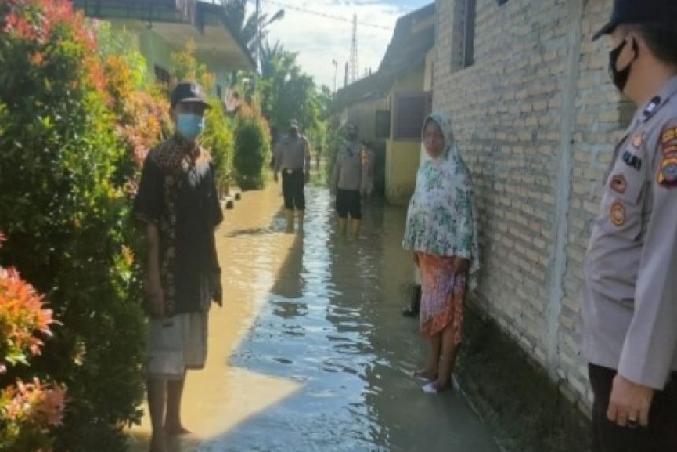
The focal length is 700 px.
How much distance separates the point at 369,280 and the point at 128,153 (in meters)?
2.45

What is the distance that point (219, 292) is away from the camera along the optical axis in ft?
10.1

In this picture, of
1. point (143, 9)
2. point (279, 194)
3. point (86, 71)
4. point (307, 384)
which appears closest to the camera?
point (86, 71)

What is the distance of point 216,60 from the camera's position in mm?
5166

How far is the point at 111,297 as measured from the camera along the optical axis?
8.65 feet

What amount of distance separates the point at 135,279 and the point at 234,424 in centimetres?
87

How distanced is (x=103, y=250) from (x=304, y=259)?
2189mm

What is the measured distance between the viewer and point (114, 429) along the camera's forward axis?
107 inches

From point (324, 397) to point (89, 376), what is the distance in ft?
4.58

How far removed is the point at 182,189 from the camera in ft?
9.14

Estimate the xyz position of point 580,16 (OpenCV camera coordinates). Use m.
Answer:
(1.03, -0.89, 3.00)

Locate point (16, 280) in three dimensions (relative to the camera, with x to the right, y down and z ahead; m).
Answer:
(-1.00, 0.17, 2.15)

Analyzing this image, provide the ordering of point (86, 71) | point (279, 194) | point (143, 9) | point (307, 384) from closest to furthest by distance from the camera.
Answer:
point (86, 71)
point (143, 9)
point (307, 384)
point (279, 194)

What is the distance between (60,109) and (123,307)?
0.78 meters

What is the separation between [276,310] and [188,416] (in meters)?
1.12

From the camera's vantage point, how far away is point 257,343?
3846 mm

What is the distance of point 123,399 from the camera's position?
274cm

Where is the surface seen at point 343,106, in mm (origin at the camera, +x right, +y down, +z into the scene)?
(34, -753, 4422)

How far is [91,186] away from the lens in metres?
2.52

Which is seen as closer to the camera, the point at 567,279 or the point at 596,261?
the point at 596,261

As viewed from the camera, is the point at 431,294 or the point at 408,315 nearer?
the point at 431,294

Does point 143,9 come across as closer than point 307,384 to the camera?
Yes

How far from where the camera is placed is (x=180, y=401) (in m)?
3.07
